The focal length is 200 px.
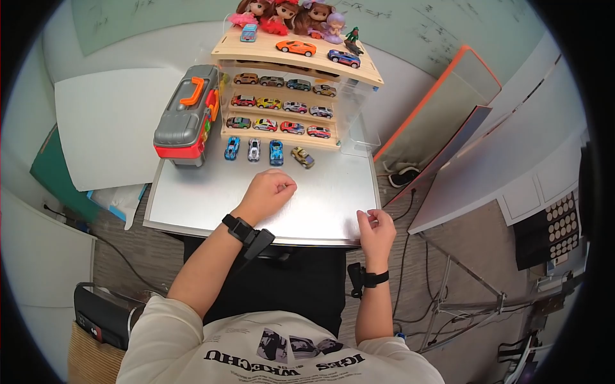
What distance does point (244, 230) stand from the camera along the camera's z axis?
1.143ft

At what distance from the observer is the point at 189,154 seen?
13.80 inches

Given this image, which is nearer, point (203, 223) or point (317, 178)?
point (203, 223)

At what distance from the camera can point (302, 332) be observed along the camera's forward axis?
31.3 cm

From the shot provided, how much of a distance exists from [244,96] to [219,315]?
559 millimetres

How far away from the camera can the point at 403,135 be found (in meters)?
0.99

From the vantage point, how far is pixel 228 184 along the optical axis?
1.444ft

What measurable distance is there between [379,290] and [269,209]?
0.30 metres

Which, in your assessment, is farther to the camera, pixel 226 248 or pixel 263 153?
pixel 263 153

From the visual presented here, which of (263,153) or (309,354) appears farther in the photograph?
(263,153)

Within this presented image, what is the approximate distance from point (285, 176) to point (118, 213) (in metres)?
1.29

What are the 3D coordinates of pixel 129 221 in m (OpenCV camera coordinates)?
(-1.067, 0.189, 0.928)

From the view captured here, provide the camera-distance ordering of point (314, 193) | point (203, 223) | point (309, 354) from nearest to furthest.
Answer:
point (309, 354), point (203, 223), point (314, 193)

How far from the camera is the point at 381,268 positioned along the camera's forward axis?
0.39 meters

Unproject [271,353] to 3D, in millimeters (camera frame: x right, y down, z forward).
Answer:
(-37, 258, 234)

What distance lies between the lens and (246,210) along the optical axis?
1.210 feet

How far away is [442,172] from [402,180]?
1.963 feet

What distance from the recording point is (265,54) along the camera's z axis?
0.912 feet

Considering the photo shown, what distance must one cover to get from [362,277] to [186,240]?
1.690 ft

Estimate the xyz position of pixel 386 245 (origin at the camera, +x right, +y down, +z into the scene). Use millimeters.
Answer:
(201, 117, 390)

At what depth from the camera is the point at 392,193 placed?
1.40 metres

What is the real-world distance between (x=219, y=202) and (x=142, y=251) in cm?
94.6

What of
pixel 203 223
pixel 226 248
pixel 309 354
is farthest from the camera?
pixel 203 223
